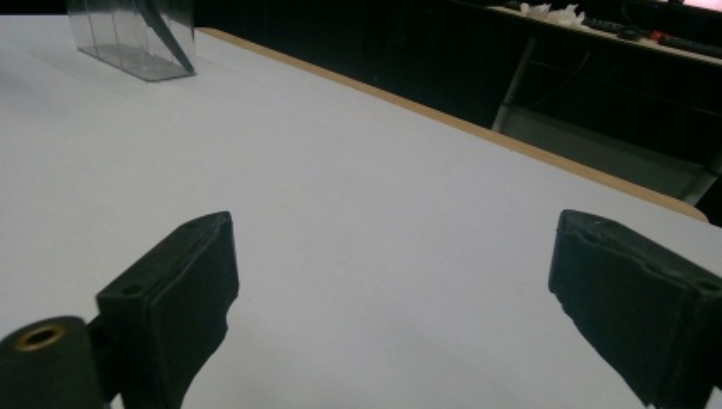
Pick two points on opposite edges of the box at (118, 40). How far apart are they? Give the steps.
True size ≈ 13.2 cm
Edge pixels: (75, 40), (194, 40)
Size in the image = 194 - 75 = 119 px
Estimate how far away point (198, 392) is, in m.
0.14
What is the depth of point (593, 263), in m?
0.08
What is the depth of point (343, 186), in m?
0.27
